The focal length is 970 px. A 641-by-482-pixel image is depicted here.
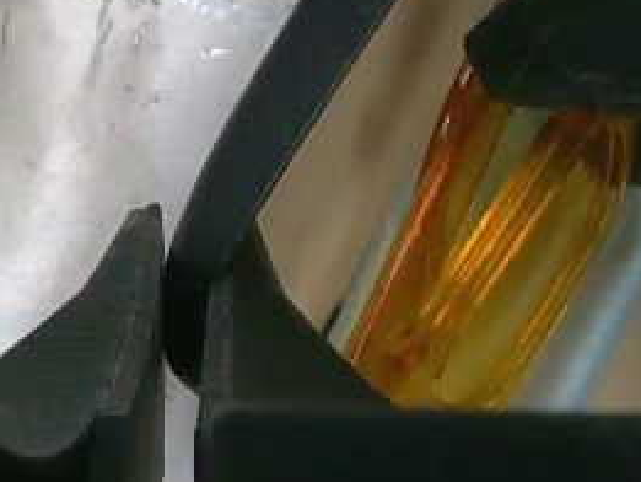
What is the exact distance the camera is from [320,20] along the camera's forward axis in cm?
11.8

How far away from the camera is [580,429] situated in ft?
0.115

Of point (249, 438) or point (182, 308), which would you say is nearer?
point (249, 438)

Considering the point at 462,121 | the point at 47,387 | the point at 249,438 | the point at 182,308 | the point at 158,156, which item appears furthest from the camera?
the point at 158,156

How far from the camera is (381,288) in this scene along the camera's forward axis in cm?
16.2

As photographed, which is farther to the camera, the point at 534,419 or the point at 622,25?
the point at 622,25

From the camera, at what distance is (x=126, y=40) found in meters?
0.191

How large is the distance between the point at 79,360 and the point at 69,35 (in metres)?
0.117

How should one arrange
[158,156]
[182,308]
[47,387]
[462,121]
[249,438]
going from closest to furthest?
1. [249,438]
2. [47,387]
3. [182,308]
4. [462,121]
5. [158,156]

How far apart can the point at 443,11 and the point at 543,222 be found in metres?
0.042

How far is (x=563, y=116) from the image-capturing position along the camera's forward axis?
0.162 meters

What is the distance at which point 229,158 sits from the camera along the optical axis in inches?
4.60

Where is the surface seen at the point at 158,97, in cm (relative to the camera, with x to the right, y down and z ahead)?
(-3.3, -2.9, 19.2)

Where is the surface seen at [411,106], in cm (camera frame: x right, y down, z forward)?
(1.4, -2.1, 15.3)

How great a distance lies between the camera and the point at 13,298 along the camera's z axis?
0.191 meters

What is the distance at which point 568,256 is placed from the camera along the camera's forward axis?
170 millimetres

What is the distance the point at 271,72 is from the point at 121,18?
8.4 centimetres

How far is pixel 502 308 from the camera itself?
16.8 centimetres

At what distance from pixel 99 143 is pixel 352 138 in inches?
2.82

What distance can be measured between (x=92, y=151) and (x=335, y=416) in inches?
6.51

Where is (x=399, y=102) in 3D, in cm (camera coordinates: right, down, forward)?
(1.2, -2.1, 14.8)

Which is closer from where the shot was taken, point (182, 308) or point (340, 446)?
point (340, 446)

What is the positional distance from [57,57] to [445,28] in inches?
3.27
